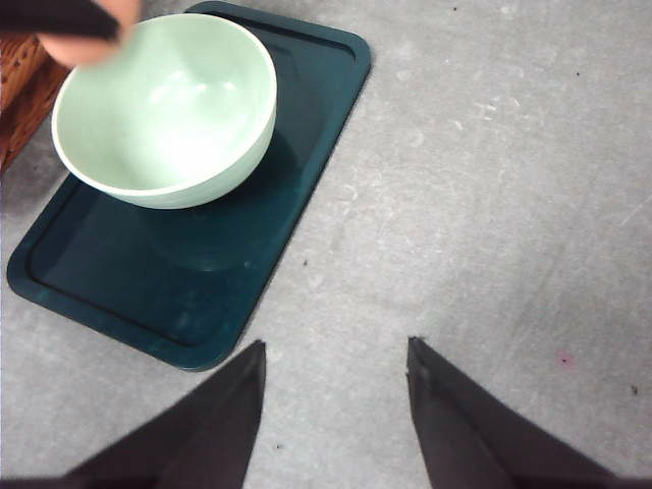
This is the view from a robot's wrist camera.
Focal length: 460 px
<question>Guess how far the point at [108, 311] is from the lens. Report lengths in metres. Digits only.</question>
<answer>0.286</answer>
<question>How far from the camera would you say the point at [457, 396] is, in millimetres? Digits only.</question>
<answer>91</answer>
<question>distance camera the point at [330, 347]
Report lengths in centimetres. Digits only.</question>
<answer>27.0</answer>
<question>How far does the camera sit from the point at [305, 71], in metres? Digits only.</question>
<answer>0.351</answer>
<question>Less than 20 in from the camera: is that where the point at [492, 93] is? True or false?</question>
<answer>True.</answer>
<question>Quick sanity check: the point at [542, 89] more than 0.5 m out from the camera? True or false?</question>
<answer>False.</answer>
